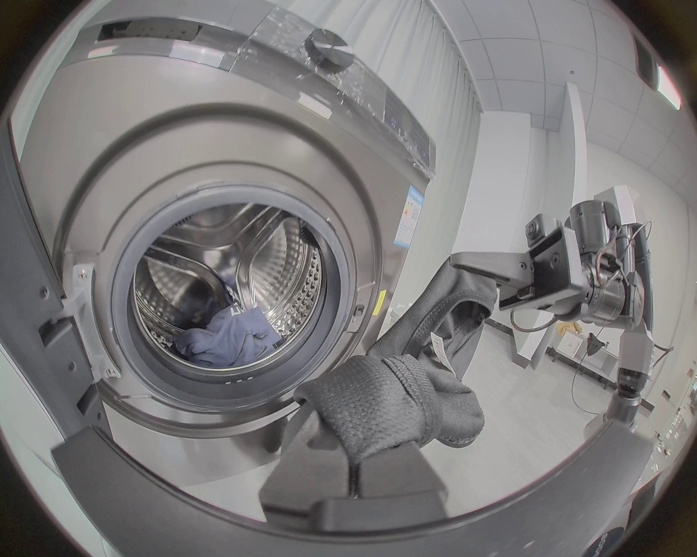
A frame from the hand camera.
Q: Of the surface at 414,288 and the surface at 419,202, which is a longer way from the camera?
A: the surface at 414,288
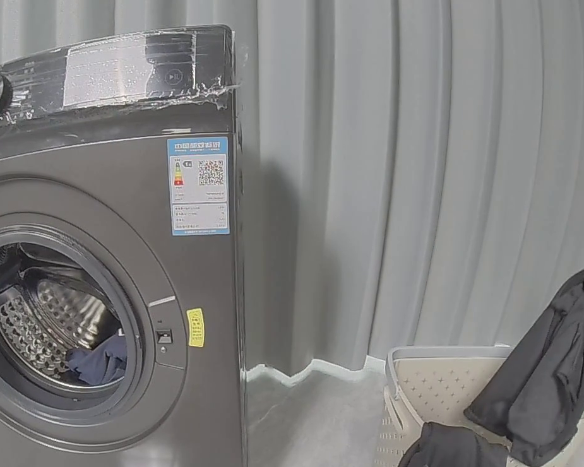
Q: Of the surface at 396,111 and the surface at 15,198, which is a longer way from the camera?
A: the surface at 396,111
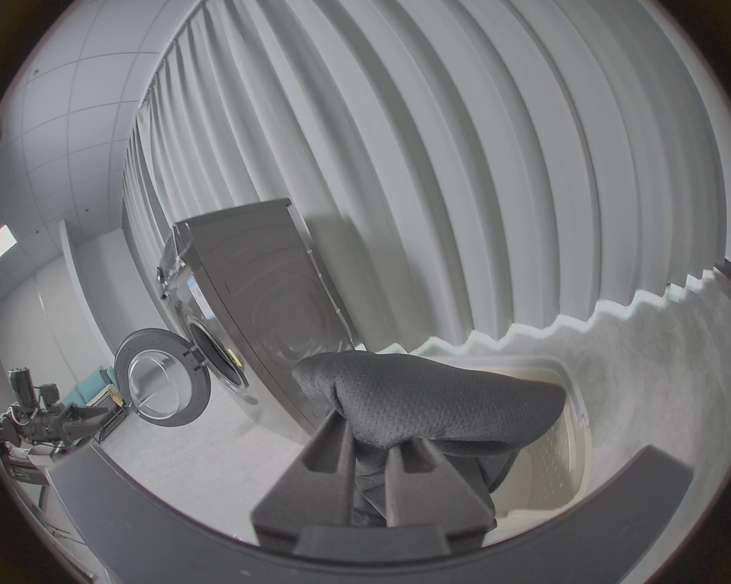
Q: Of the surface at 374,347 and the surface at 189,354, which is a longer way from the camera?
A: the surface at 374,347
